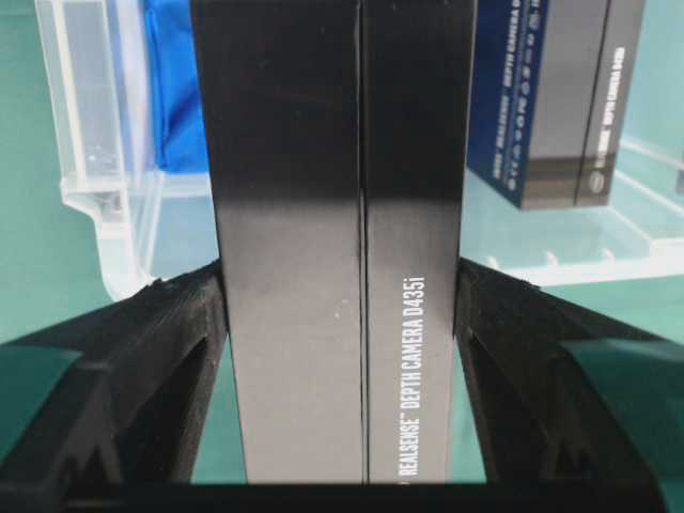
[request] Tell me: the spot at pixel column 563, row 160 or the box at column 337, row 214, which is nearer the camera?
[reply] The box at column 337, row 214
[request] Range to the spot at pixel column 484, row 150, in centimetres?
[reply] Roughly 39.8 cm
[request] How much extra depth does the spot at pixel column 662, row 94 have over the spot at pixel column 214, row 52, in centimetres?
[reply] Roughly 32.8 cm
[request] How far is the spot at pixel column 108, row 232 from where the picture was taken, in centimetres?
[reply] Roughly 26.6 cm
[request] Is the spot at pixel column 417, row 264 or is the spot at pixel column 612, row 18 the farther one from the camera?
[reply] The spot at pixel column 612, row 18
